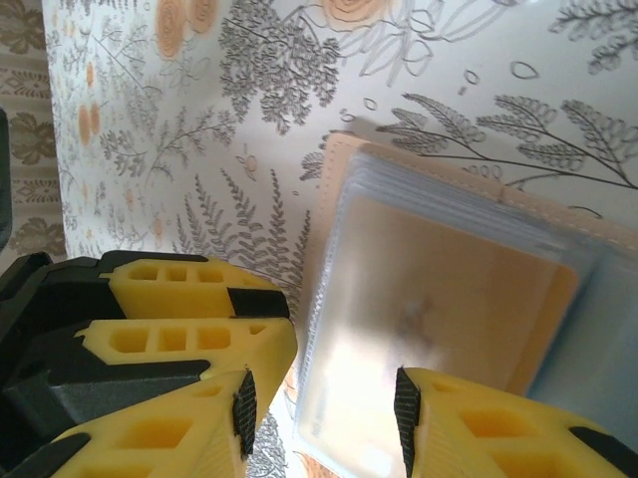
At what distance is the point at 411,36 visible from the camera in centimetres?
11.4

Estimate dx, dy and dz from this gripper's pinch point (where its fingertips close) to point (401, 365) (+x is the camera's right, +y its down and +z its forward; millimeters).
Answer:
(21, 0, 15)

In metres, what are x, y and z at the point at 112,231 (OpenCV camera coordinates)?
(-0.192, -0.007, 0.353)

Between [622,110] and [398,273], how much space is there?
0.198 feet

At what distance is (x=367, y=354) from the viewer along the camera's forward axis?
0.114 meters

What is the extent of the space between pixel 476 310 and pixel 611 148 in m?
0.045

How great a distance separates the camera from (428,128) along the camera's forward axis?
114mm

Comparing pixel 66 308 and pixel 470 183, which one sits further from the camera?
pixel 66 308

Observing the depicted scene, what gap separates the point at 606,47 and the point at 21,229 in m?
0.654

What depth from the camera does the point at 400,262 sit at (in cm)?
10.2

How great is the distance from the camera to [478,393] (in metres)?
0.074

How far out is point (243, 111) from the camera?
0.593 ft

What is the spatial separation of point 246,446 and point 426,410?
41mm

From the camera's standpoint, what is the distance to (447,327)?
0.096m

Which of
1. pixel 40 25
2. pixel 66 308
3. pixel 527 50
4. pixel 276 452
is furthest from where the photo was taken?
pixel 40 25

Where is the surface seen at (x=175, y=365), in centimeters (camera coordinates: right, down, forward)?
(-3.9, 3.4, 10.4)

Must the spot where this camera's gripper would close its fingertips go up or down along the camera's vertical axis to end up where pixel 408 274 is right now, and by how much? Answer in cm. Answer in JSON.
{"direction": "up", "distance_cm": 2.6}

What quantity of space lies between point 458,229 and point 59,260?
63.0 cm

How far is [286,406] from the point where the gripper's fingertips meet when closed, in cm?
10.1

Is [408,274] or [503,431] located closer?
[503,431]

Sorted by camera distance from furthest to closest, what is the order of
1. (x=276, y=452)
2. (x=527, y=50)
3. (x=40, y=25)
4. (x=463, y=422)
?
(x=40, y=25)
(x=276, y=452)
(x=527, y=50)
(x=463, y=422)

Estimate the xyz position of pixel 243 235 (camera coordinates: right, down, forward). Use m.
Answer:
(-0.039, -0.002, 0.193)

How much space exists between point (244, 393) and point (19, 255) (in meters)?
0.604

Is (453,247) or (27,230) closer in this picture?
(453,247)

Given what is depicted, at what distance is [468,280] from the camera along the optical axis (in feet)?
0.298

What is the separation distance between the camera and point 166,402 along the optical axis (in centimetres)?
7.3

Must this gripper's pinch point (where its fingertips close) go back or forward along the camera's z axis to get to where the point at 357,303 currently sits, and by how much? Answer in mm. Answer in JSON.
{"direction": "forward", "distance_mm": 22}
